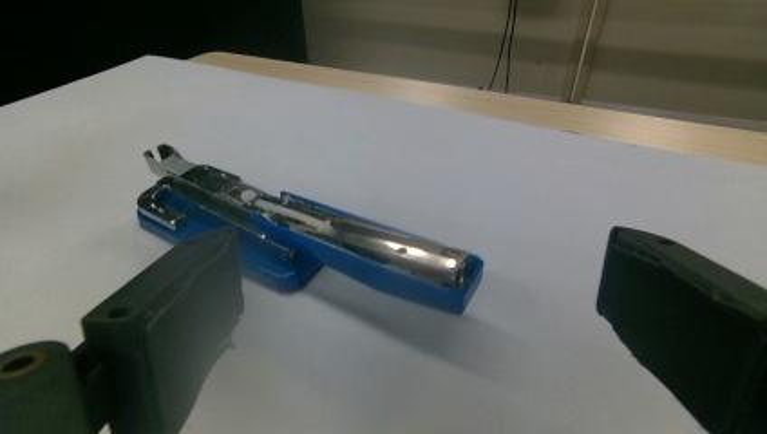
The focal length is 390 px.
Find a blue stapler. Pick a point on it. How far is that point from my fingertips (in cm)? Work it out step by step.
Where the fingertips would meet: pixel (413, 239), depth ~ 11.2 cm
Blue stapler: pixel (299, 235), depth ~ 18.4 cm
Forward = object depth - fingertip depth = 18.4 - 11.2 = 7.2 cm
Right of the fingertips ~ -4.8 cm
Down from the fingertips ~ 0.3 cm
Total distance = sqrt(forward**2 + right**2 + down**2) = sqrt(7.2**2 + (-4.8)**2 + 0.3**2) = 8.7 cm
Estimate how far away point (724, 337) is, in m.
0.06
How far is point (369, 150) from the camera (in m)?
0.30
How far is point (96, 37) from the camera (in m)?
0.76
